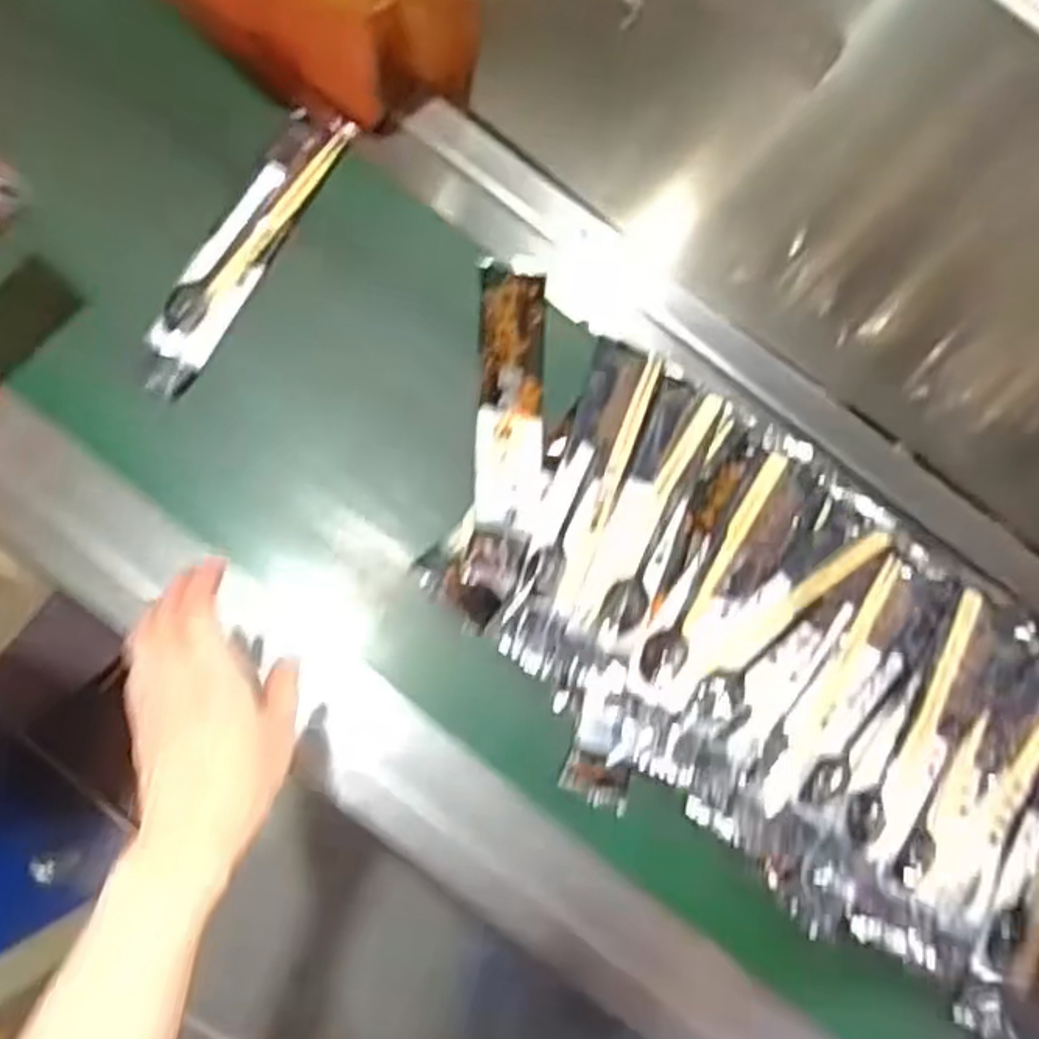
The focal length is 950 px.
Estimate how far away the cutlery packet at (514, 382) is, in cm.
66.3
